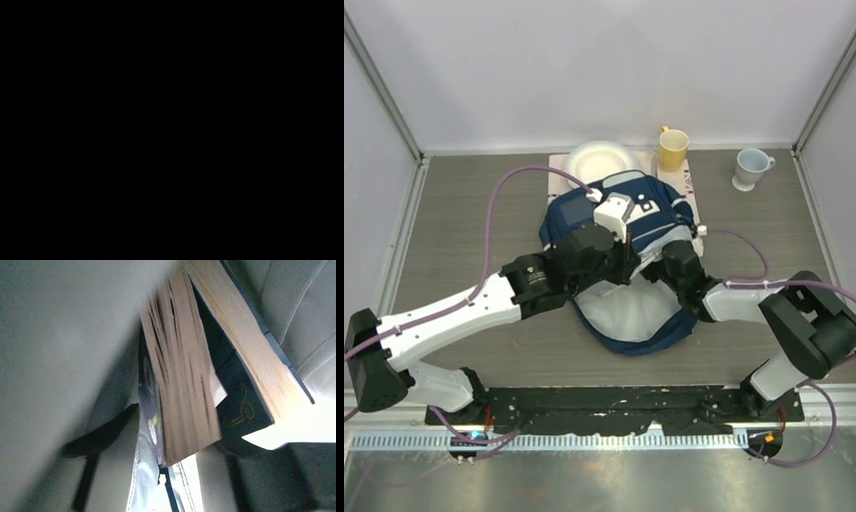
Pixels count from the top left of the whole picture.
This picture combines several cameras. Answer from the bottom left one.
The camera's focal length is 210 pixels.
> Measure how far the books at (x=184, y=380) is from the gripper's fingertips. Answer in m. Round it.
0.06 m
